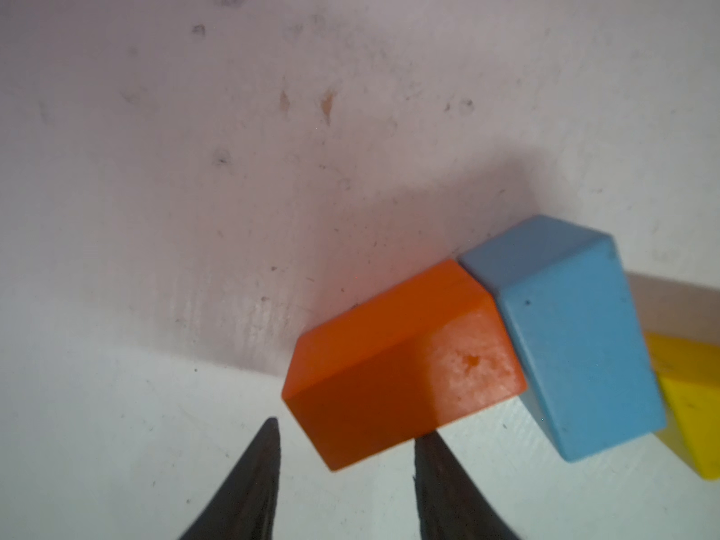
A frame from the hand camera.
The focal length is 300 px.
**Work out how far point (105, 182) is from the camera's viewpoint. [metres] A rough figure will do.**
Roughly 0.09 metres from the viewpoint.

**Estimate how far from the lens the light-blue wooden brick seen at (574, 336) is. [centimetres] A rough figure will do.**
It's about 8 centimetres away.

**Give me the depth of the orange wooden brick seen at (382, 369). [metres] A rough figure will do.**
Its depth is about 0.08 metres.

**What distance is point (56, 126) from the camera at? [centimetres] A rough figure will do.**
9 centimetres.

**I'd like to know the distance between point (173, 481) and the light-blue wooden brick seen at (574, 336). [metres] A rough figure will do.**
About 0.16 metres.

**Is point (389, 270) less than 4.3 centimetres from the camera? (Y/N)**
N

